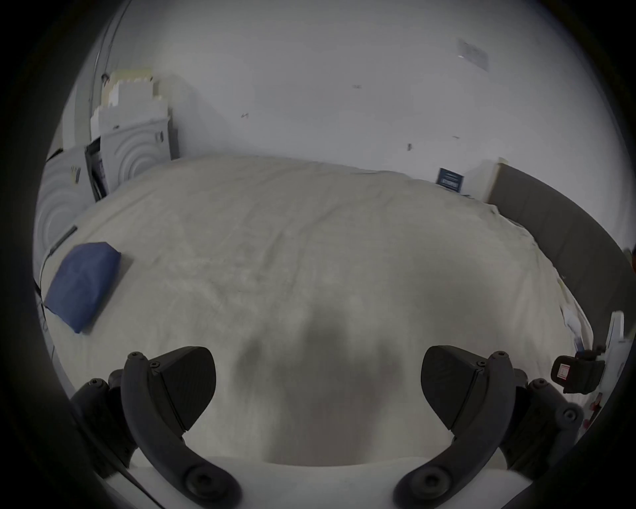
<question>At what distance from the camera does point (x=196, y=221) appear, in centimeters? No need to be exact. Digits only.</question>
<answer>32</answer>
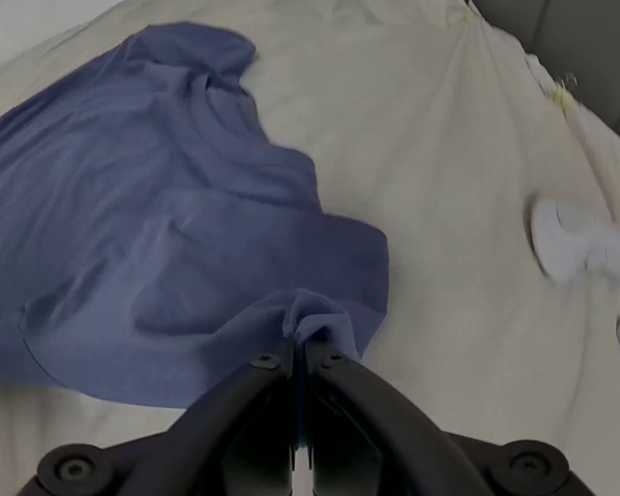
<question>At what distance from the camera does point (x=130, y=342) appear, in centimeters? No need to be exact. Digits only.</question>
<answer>17</answer>
